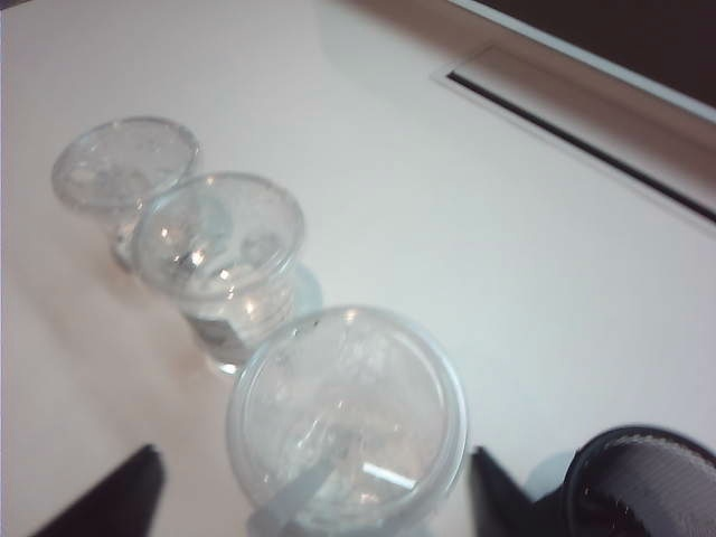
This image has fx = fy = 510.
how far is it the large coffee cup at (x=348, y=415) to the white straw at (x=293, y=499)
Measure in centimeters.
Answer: 3.4 centimeters
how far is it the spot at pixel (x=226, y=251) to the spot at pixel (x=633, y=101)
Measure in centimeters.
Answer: 50.9 centimeters
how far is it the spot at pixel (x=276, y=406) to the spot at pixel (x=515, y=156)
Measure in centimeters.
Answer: 40.3 centimeters
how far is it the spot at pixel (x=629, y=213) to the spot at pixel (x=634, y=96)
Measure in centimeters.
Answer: 19.0 centimeters
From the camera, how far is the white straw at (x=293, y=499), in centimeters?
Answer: 17.9 centimeters
